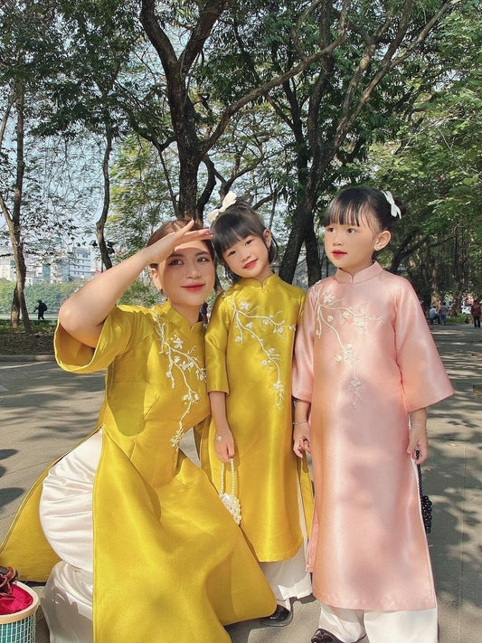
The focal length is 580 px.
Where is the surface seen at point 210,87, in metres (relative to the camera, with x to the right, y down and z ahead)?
(-0.57, -4.36, 10.88)

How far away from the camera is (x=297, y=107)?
39.2 feet

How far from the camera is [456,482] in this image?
13.2 feet

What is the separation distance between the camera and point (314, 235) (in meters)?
12.6

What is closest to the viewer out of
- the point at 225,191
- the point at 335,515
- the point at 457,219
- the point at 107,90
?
the point at 335,515

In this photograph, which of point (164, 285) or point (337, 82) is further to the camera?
point (337, 82)

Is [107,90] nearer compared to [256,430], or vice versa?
[256,430]

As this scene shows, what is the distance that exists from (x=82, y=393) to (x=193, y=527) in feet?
19.4

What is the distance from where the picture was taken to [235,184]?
57.8 feet

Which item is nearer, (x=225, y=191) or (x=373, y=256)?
(x=373, y=256)

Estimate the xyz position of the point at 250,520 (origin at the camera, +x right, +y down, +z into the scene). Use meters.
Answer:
(0.04, 0.76, 2.23)

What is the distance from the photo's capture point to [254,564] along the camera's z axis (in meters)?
2.07

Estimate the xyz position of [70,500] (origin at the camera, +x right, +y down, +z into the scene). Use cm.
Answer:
(-56, 59, 192)

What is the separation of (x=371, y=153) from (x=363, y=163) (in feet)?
1.70

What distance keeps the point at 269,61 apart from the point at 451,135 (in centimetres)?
387

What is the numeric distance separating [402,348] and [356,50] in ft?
28.8

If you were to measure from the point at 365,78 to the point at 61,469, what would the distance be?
31.9ft

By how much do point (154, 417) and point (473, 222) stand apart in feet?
32.6

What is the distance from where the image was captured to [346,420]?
6.65 feet

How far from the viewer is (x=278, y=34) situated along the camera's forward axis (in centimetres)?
866

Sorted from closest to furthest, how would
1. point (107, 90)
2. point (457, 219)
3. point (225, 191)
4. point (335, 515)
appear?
point (335, 515), point (107, 90), point (457, 219), point (225, 191)

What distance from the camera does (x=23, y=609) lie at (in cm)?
174

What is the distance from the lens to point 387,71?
8.91 m
